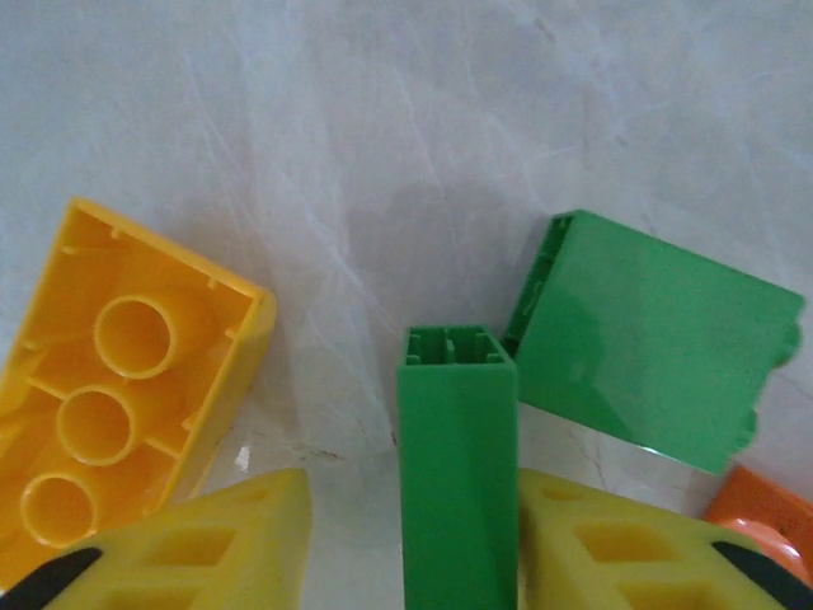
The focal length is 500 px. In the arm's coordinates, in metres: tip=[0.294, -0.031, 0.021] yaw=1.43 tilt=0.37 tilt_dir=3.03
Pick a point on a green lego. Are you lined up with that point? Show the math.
Green lego: pixel (455, 371)
Going straight down, the gripper lands at: (403, 495)
Error right in the image ≈ 0.007 m
Error up in the image ≈ 0.029 m
Image right, in the arm's axes = (cos(yaw), sin(yaw)) = (cos(1.43), sin(1.43)) = (0.140, 0.990)
Image up, in the arm's axes = (-sin(yaw), cos(yaw)) = (-0.990, 0.140)
Move = error right × image right + error up × image up = 0.007 × (0.140, 0.990) + 0.029 × (-0.990, 0.140) = (-0.028, 0.011) m
Goal = tip + move = (0.294, -0.031) + (-0.028, 0.011) = (0.266, -0.020) m
Length of the move = √((-0.028)² + 0.011²) = 0.030 m
Lined up (within 0.02 m)? 0.030 ≥ 0.02, so no
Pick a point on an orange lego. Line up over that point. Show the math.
Orange lego: pixel (140, 346)
Going straight down, the gripper lands at: (403, 495)
Error right in the image ≈ -0.041 m
Error up in the image ≈ 0.031 m
Image right, in the arm's axes = (cos(yaw), sin(yaw)) = (cos(1.43), sin(1.43)) = (0.140, 0.990)
Image up, in the arm's axes = (-sin(yaw), cos(yaw)) = (-0.990, 0.140)
Move = error right × image right + error up × image up = -0.041 × (0.140, 0.990) + 0.031 × (-0.990, 0.140) = (-0.036, -0.036) m
Goal = tip + move = (0.294, -0.031) + (-0.036, -0.036) = (0.258, -0.067) m
Length of the move = √((-0.036)² + (-0.036)²) = 0.051 m
Already lined up (within 0.02 m)? 0.051 ≥ 0.02, so no
